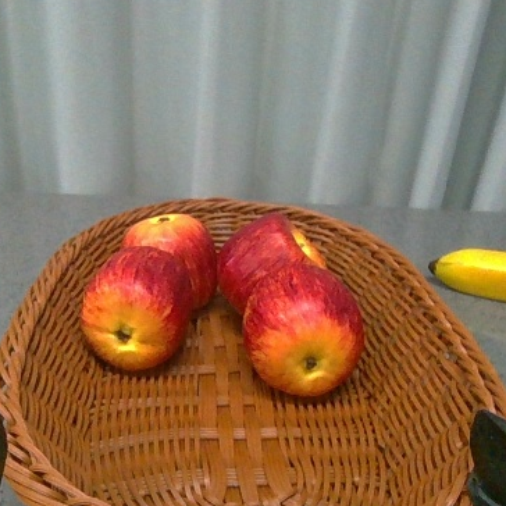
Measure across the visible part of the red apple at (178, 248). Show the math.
Actual span ≈ 6.2 cm
Opposite edges: (146, 220), (216, 281)
Apparent span = √((216 − 146)² + (281 − 220)²) = 93 px
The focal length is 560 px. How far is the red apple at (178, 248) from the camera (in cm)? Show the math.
Distance = focal length × actual span ÷ apparent span = 560 × 6.2 ÷ 93 = 37.3 cm
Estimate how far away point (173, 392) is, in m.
0.32
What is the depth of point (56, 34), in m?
0.57
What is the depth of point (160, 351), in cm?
31.4
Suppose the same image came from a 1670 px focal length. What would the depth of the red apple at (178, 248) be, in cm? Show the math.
Distance = focal length × actual span ÷ apparent span = 1670 × 6.2 ÷ 93 = 111.3 cm
